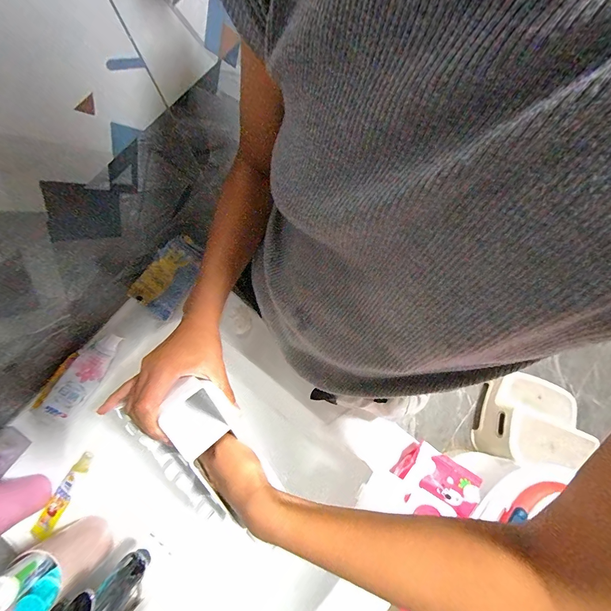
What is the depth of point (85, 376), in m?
0.492
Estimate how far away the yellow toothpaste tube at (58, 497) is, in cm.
48.1
